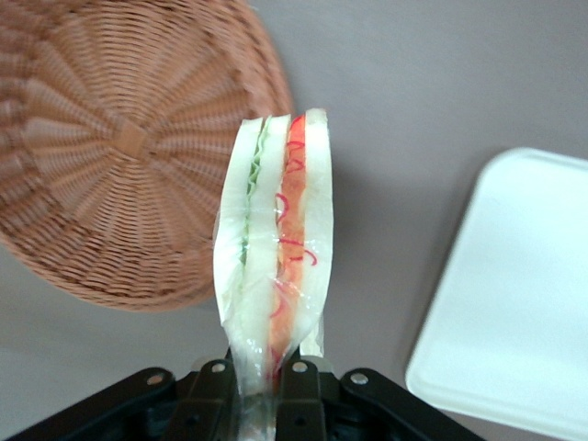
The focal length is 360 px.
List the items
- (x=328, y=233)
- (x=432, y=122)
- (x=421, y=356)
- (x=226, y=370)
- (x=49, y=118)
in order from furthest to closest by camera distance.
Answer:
1. (x=421, y=356)
2. (x=49, y=118)
3. (x=432, y=122)
4. (x=328, y=233)
5. (x=226, y=370)

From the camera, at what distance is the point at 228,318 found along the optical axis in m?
0.13

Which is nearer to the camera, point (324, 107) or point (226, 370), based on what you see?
point (226, 370)

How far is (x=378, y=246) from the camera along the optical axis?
333 mm

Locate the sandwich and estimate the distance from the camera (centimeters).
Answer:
[276,248], 14.1 centimeters

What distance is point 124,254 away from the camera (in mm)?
346

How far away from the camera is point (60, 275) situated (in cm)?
32.0

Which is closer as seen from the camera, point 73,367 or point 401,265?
point 401,265

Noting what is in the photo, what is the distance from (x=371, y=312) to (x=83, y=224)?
29.5cm

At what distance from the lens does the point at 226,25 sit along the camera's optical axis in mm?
248

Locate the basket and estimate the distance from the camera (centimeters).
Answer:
[110,155], 32.0 centimeters

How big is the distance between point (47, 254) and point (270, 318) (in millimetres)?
290

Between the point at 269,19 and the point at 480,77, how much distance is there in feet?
0.57

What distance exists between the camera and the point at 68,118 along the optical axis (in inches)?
12.41

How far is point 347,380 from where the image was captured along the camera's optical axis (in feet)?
0.36

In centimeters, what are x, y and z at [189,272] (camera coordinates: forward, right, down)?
(32.0, -9.6, 4.2)

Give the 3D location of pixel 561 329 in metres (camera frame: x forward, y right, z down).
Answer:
(0.335, 0.251, 0.098)

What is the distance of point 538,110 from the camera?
28.4cm

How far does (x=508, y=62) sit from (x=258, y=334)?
28.7 cm
